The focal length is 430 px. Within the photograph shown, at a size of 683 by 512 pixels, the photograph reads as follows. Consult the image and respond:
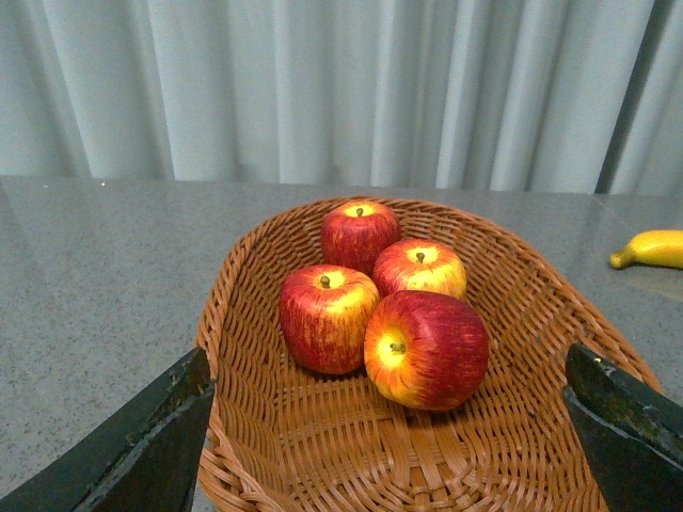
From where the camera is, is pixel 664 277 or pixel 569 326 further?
pixel 664 277

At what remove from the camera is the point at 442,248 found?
12.56 inches

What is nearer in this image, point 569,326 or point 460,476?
point 460,476

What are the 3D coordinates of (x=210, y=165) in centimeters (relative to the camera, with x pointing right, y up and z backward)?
(-20.1, 14.9, -65.4)

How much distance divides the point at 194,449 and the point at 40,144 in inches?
29.89

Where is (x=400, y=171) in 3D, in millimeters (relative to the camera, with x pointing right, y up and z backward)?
(91, 140, -653)

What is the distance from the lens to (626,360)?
22.5 centimetres

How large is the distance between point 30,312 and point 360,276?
293 mm

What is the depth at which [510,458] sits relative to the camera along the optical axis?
0.234 meters

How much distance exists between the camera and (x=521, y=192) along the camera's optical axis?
2.105 ft

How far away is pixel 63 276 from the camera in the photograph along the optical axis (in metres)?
0.414

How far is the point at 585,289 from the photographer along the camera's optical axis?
1.332ft

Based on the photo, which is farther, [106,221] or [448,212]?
[106,221]

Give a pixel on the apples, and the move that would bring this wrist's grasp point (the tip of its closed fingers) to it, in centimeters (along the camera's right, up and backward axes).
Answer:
(427,346), offset (3.6, -2.2, -11.9)

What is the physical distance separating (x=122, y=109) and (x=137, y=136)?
0.044m

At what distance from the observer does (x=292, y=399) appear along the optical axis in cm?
27.1

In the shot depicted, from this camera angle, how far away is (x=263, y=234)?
35.6cm

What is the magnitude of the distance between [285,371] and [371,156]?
44.0 centimetres
